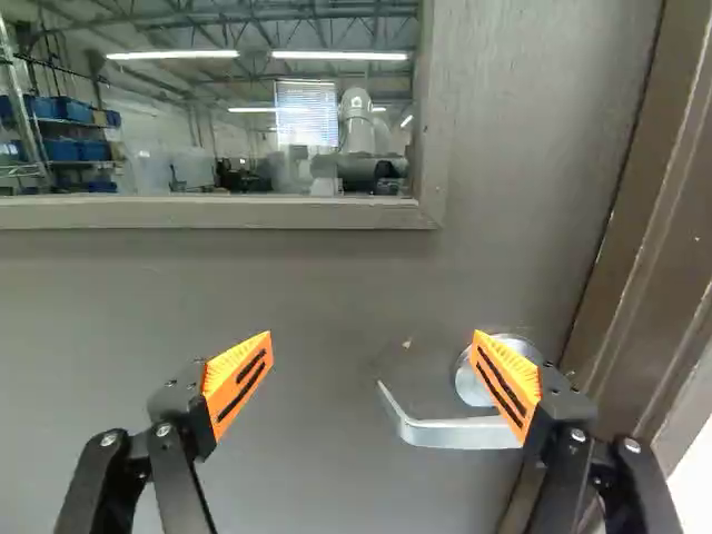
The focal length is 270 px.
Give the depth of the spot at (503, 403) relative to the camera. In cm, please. 14.1 centimeters.
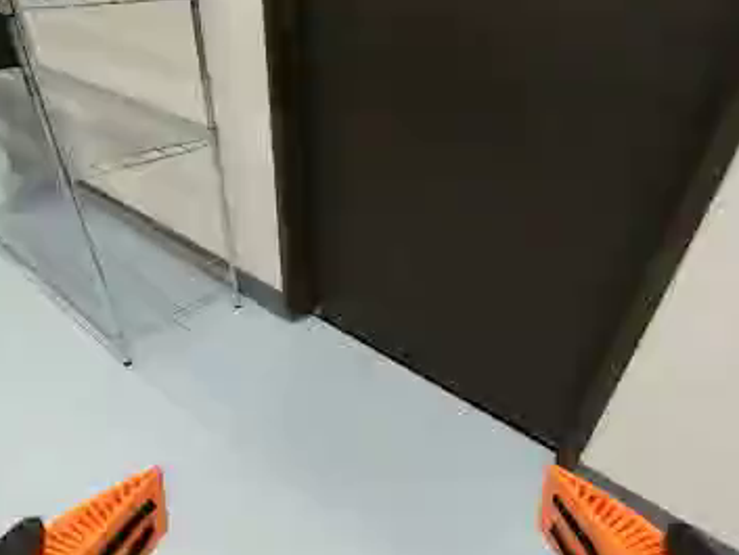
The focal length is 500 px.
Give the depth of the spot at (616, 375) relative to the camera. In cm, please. 98.2 centimeters.
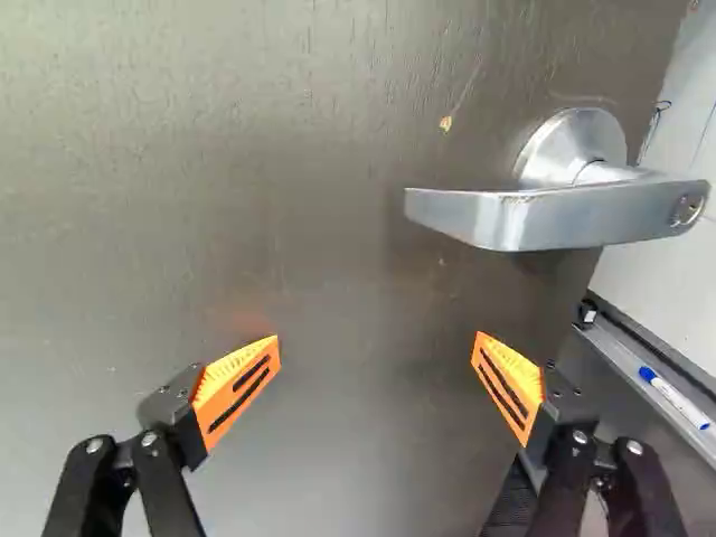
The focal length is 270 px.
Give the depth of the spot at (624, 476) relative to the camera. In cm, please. 9.3 centimeters.
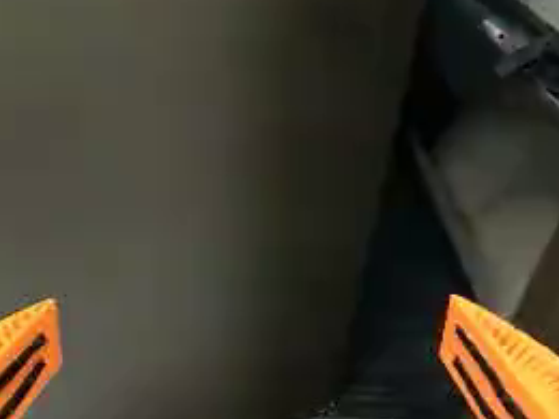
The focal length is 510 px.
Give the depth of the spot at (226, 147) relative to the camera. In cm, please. 62.0 centimeters.
